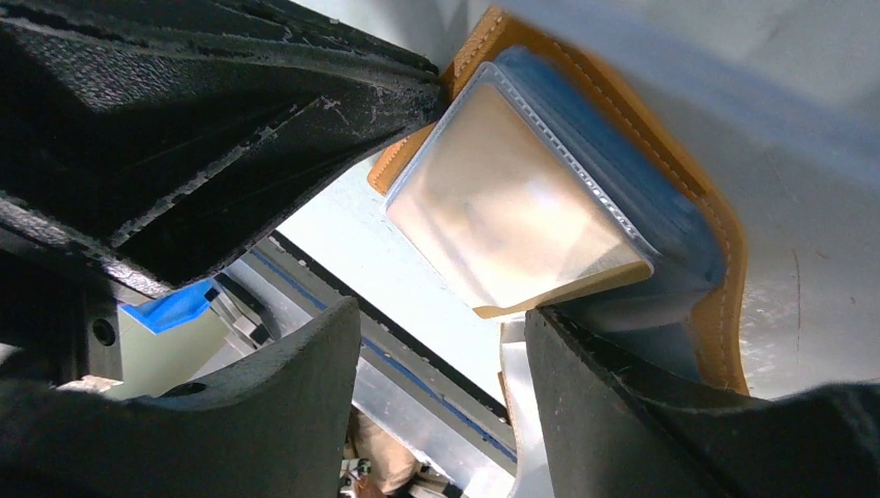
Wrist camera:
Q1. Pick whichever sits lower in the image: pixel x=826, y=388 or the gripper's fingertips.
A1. Pixel x=826, y=388.

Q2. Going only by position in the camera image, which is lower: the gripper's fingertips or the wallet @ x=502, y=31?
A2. The gripper's fingertips.

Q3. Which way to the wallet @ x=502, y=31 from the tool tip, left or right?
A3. Right.

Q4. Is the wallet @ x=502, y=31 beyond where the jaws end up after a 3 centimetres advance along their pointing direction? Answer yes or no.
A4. No.

